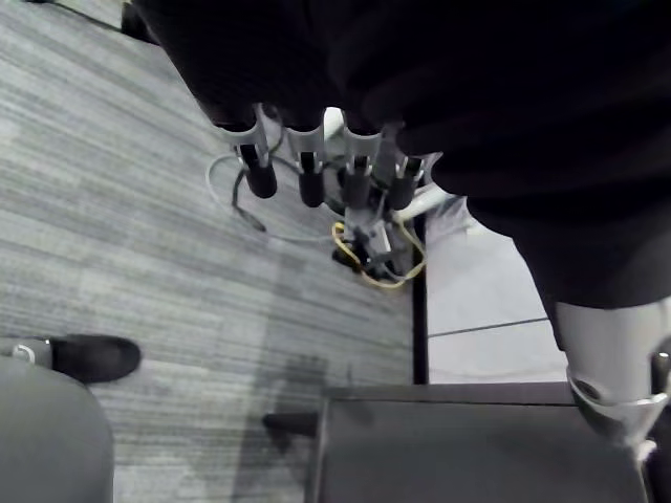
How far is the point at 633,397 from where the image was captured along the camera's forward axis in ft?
0.276

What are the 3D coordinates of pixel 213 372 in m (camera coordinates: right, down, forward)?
(-0.253, 0.213, 0.611)

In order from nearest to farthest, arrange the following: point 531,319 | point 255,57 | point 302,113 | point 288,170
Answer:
point 255,57 < point 302,113 < point 531,319 < point 288,170

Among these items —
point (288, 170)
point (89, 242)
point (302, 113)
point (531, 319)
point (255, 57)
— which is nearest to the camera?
point (255, 57)

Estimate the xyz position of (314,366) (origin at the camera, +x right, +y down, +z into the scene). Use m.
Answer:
(-0.074, 0.248, 0.752)

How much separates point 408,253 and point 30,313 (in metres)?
0.902

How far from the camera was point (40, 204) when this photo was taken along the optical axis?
1.700ft

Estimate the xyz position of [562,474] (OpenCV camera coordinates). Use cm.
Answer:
(15.0, 14.6, 21.8)

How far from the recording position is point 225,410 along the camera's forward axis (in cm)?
60.6

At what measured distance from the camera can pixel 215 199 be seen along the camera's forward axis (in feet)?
2.364

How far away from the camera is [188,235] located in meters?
0.658

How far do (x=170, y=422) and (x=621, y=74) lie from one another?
675mm

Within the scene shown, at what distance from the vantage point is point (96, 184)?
22.86 inches

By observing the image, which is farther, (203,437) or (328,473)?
(203,437)

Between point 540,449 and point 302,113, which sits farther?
point 540,449

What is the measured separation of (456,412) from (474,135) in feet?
0.987

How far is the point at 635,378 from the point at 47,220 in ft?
2.361

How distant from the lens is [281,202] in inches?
32.95

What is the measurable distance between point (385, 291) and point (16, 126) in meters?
0.887

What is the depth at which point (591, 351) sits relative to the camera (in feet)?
0.241

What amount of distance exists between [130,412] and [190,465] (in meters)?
0.137

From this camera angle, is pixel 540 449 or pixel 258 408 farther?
pixel 258 408

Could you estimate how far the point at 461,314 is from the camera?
87.1 centimetres
